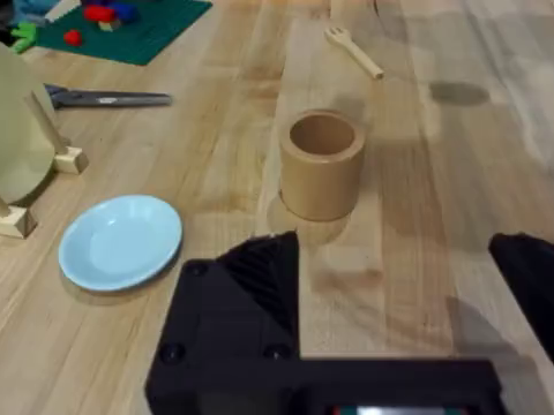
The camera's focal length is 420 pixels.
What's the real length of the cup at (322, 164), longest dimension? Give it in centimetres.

About 7.9 cm

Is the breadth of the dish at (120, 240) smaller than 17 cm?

Yes

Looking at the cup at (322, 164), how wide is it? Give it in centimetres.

About 5.4 cm

